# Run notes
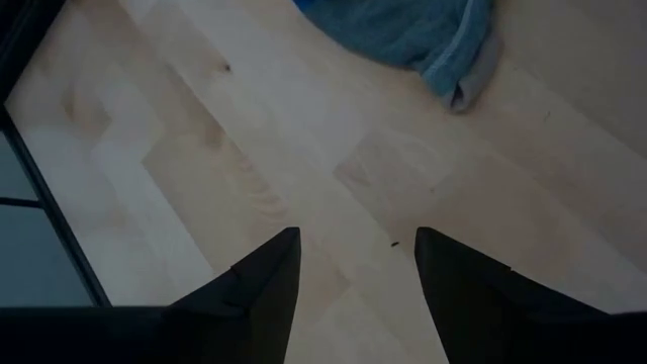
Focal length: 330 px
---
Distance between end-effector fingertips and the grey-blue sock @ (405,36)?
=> 16.0 centimeters from the fingertips.
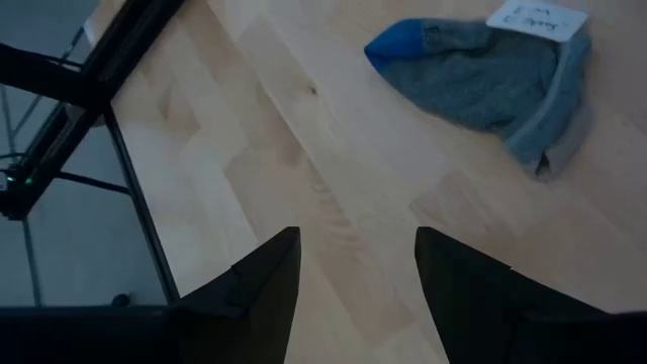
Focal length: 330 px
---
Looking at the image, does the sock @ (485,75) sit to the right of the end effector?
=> Yes.
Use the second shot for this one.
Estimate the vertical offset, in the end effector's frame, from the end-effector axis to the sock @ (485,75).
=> Looks like 4.7 centimeters up.
